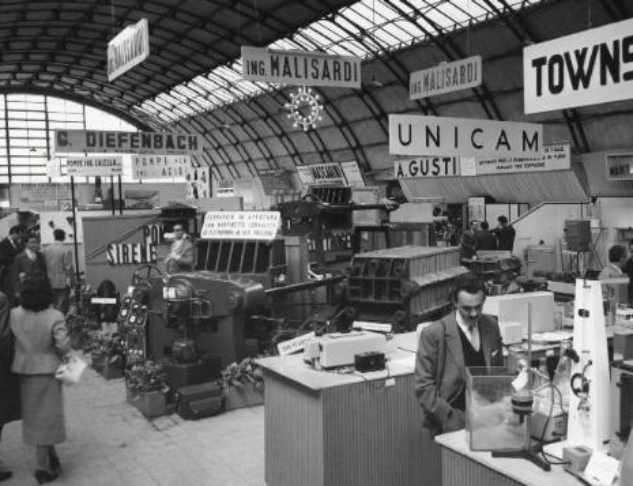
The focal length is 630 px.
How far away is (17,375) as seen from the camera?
5089 mm

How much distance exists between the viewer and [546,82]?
4019mm

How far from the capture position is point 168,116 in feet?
114

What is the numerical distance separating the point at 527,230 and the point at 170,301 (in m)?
13.2

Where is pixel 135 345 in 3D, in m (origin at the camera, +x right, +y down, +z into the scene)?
(-2.26, 1.27, 8.02)

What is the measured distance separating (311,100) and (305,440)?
9516mm

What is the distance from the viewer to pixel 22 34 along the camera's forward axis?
24.5m

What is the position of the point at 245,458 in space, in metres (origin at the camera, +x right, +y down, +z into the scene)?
(-0.62, 1.91, 5.69)

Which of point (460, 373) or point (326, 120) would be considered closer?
point (460, 373)

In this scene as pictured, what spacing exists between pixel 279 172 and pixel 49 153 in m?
11.6

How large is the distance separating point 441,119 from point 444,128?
0.14 metres

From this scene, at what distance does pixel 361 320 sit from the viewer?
650 cm

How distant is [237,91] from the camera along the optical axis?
2774cm

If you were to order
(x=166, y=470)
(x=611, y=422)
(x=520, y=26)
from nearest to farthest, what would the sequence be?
(x=611, y=422), (x=166, y=470), (x=520, y=26)

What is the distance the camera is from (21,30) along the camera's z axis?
78.7 ft

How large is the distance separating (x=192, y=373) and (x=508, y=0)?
13.1 metres

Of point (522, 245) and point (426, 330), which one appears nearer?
point (426, 330)

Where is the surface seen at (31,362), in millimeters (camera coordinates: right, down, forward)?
(-2187, 919, 4974)

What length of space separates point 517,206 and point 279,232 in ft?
40.6

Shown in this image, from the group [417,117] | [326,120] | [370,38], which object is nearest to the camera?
[417,117]

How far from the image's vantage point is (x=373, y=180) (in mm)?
25411

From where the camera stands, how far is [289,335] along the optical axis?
7.87m

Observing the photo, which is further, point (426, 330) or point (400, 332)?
point (400, 332)
